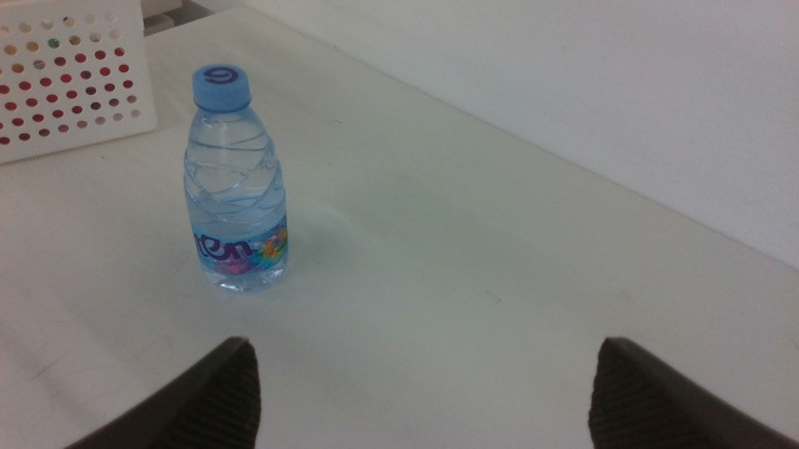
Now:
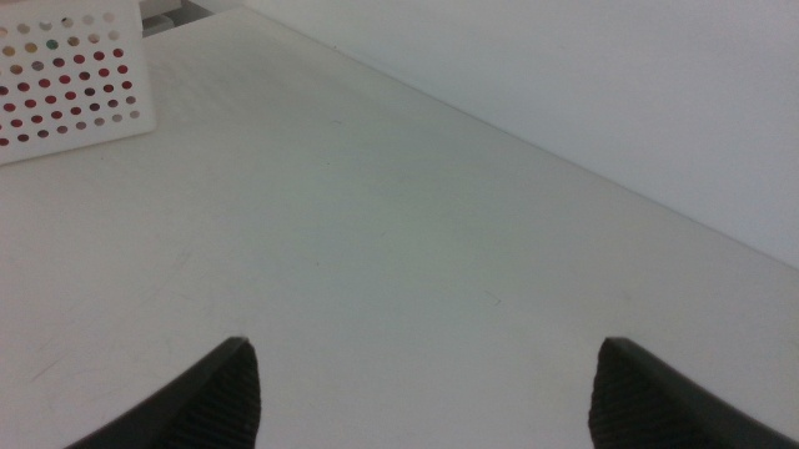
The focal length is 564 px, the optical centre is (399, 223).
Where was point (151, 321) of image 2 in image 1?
[151, 319]
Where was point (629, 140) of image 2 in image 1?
[630, 140]
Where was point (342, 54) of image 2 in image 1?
[343, 53]
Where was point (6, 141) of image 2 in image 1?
[7, 140]
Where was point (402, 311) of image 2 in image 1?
[402, 310]
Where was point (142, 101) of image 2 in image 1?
[144, 100]
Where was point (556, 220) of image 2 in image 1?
[556, 220]
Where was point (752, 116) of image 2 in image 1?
[753, 117]
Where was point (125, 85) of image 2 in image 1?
[126, 84]
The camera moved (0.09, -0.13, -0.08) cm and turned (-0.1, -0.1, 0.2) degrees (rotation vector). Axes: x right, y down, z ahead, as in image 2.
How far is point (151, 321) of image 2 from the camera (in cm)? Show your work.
In image 1: (151, 319)
Lens distortion: small
With the camera's turn undone = (151, 319) rotated by (0.1, 0.1, -0.2) degrees = (153, 319)
Parallax in x = 153 − 151 = 2 px, too small to triangulate
Estimated depth ≈ 41.1 cm
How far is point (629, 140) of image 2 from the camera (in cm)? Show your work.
In image 1: (630, 140)
Lens distortion: small
With the camera's turn undone = (630, 140) rotated by (0.1, 0.1, -0.2) degrees = (631, 138)
Parallax in x = 631 − 629 = 2 px, too small to triangulate
Estimated depth ≈ 53.8 cm
